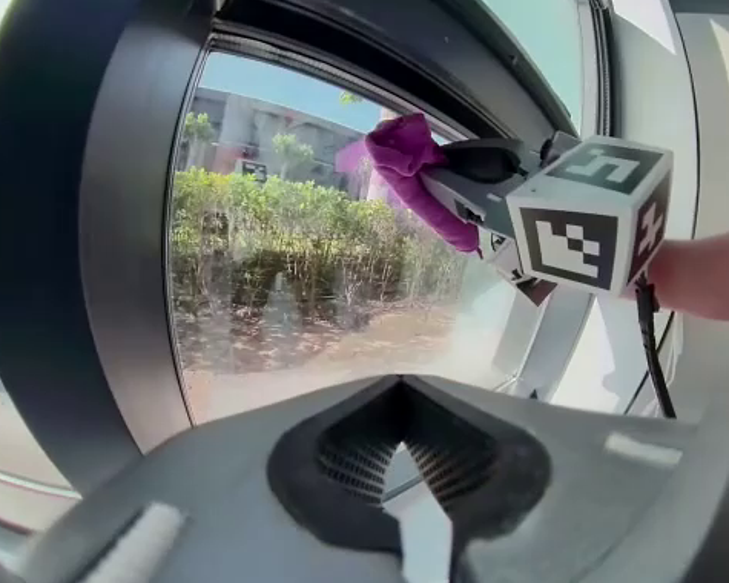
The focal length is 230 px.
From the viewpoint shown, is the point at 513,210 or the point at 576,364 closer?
the point at 513,210

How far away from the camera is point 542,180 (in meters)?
0.099

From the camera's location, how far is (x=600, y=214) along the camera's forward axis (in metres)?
0.071

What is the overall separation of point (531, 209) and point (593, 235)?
36 millimetres

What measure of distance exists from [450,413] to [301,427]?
0.164ft

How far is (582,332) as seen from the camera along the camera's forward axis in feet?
1.788

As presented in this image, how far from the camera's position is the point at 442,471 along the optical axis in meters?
0.081

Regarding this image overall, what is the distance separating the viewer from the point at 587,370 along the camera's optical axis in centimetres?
52.9

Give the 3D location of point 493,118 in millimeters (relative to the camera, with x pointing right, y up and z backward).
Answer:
(169, 232, -231)

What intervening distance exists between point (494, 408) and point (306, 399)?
7.1cm

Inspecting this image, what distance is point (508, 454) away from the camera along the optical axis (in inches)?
1.92

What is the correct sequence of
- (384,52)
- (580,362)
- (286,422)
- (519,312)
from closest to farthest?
1. (286,422)
2. (384,52)
3. (580,362)
4. (519,312)

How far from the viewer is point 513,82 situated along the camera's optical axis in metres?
0.180

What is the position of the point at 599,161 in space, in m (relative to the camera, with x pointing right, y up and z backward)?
(0.132, 0.071, -0.079)

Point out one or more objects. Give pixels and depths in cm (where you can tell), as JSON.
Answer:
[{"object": "cloth", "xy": [407, 164], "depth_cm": 18.4}, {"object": "glass", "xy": [289, 293]}]

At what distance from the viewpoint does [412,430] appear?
10.2cm

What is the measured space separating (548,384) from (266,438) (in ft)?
2.951

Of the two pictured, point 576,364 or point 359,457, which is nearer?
point 359,457
